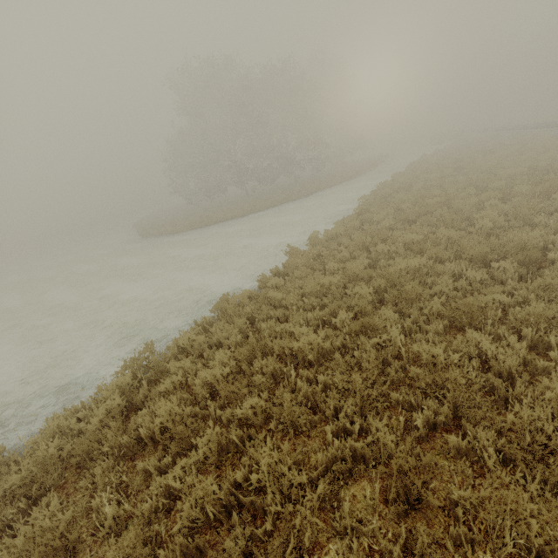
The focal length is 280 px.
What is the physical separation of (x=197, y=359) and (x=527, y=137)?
3257 centimetres

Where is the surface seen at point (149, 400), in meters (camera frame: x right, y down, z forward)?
(-2.31, 2.17, 4.98)

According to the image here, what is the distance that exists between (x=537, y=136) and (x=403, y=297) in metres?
28.9

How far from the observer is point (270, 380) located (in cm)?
493

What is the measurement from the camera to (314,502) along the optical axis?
2691 mm

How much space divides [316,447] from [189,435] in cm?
186

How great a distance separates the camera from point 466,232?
8.82 metres

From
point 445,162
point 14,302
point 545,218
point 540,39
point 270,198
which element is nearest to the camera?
point 545,218

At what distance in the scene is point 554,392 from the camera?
3039 millimetres

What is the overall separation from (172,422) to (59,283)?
1985 cm

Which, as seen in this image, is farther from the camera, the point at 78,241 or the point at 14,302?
the point at 78,241

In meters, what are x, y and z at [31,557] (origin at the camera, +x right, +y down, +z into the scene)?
(-2.50, 2.82, 2.82)

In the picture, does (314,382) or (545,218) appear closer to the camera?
(314,382)

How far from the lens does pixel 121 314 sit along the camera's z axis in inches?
439

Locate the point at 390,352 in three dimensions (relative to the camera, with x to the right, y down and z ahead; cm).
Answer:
(194, 128, 486)

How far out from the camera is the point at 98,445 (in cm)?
407

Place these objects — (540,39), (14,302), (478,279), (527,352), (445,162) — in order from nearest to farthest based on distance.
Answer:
1. (527,352)
2. (478,279)
3. (14,302)
4. (445,162)
5. (540,39)

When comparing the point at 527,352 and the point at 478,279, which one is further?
the point at 478,279

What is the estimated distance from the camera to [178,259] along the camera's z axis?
17.3m

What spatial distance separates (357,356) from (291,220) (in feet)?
53.1

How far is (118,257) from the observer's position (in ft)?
74.2
